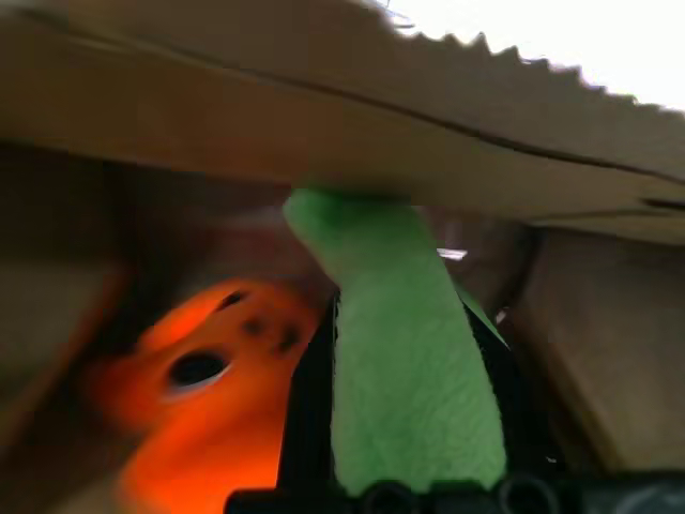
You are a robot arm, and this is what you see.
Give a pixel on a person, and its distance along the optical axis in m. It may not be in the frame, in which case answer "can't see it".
can't see it
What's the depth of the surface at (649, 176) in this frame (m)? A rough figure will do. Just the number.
0.06
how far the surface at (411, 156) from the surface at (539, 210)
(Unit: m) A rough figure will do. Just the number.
0.04
